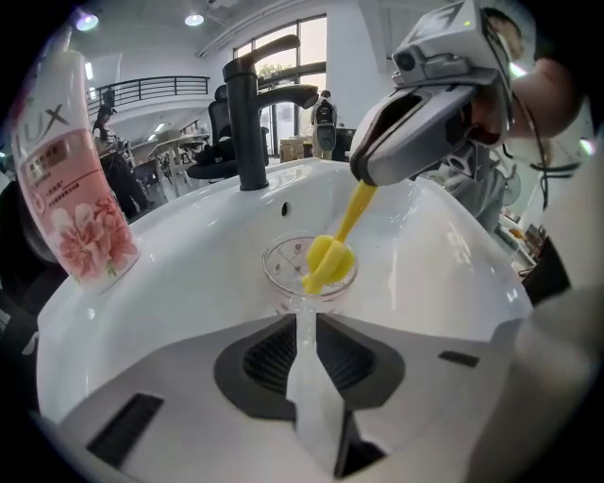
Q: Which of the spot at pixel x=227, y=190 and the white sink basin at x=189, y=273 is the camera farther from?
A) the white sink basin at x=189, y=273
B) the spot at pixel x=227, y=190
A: B
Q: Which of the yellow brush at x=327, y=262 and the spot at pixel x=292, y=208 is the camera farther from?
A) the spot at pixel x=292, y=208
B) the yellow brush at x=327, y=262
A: A
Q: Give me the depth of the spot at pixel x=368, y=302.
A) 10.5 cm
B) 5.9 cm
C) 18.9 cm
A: C
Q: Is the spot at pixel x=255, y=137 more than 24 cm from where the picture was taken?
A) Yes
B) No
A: B
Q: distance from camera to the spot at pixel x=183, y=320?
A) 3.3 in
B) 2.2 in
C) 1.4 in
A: A
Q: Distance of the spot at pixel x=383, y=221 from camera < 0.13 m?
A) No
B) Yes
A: A
